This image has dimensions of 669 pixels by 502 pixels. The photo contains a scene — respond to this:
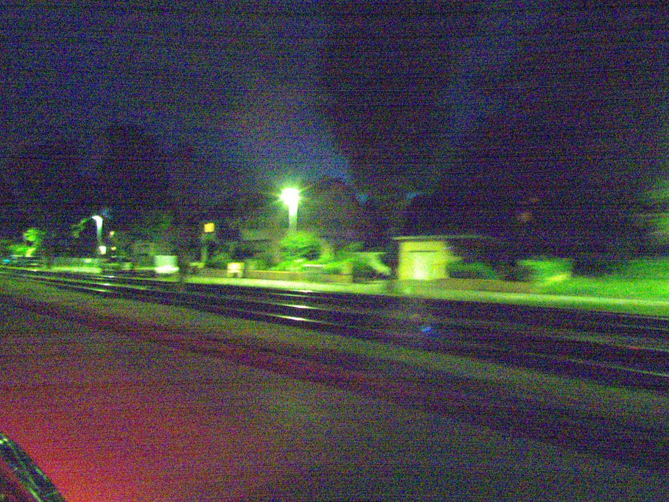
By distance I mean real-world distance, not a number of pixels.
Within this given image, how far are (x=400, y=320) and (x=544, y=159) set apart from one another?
86.6 feet

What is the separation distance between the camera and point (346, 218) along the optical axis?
45.3 m

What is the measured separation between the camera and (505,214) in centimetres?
4192

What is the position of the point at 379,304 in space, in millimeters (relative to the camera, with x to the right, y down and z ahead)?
(1558, 1806, 14389)

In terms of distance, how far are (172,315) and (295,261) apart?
21860 millimetres

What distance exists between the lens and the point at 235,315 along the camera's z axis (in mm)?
11020

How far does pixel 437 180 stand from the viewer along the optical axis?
16160mm

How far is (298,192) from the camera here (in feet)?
152

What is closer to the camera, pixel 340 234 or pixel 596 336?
pixel 596 336

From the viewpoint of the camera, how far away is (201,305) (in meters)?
14.8

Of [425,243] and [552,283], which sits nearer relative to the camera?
[552,283]

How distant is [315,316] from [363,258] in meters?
25.6

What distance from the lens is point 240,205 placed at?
1986 inches

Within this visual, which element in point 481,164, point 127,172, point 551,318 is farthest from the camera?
point 481,164

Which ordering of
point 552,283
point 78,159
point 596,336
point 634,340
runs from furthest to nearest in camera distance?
point 78,159 > point 552,283 > point 596,336 > point 634,340

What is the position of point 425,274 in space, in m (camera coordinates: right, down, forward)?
(6.56, 1.63, 29.65)

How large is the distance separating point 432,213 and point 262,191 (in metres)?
21.8

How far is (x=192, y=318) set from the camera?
10333mm

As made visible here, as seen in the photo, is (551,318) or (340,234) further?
(340,234)

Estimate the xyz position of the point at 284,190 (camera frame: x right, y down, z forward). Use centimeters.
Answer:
(-583, -679, 4881)

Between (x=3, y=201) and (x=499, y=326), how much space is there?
6673 centimetres

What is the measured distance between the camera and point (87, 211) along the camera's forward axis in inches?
1820

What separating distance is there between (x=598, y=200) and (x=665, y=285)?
31.9 feet
